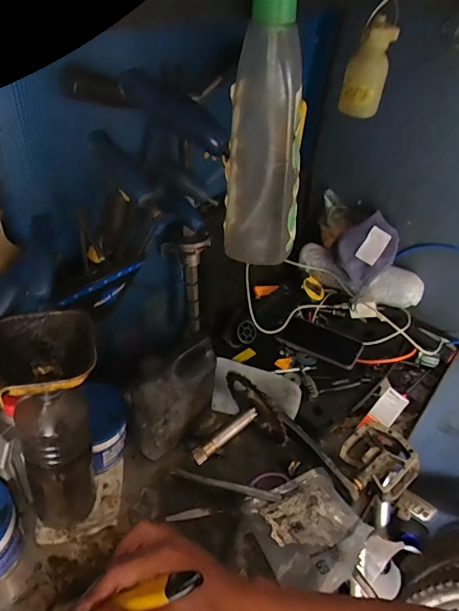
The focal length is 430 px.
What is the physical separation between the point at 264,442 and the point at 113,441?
0.787 feet

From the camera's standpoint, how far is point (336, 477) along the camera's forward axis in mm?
631

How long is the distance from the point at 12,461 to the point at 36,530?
12.3 centimetres

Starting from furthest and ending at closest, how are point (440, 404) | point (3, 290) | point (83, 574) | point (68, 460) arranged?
point (440, 404) > point (83, 574) > point (68, 460) > point (3, 290)

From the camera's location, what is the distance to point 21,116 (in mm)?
418

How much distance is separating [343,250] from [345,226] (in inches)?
3.42

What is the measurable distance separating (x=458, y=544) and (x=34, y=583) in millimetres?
858

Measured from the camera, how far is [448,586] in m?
0.900

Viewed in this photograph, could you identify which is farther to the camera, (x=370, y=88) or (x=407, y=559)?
(x=407, y=559)

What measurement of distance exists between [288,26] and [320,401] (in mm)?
567

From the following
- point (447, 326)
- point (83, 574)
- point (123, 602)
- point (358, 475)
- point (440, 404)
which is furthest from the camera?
point (440, 404)

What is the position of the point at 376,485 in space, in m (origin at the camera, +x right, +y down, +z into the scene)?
(0.215, 0.264, 0.636)

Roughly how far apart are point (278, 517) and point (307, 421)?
0.148 meters

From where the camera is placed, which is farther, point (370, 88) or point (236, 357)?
point (236, 357)

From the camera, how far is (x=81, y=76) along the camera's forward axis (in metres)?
0.395

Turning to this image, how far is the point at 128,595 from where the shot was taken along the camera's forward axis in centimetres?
37.6

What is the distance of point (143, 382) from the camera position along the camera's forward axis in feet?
1.847

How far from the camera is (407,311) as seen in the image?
0.868 metres

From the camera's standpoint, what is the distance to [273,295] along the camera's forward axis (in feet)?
2.876

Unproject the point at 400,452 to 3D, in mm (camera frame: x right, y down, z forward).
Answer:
(267, 230, 678)

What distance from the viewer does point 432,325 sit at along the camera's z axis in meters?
0.914

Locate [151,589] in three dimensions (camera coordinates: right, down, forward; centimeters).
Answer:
(-6.7, 24.4, 37.2)

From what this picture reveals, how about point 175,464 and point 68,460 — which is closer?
point 68,460
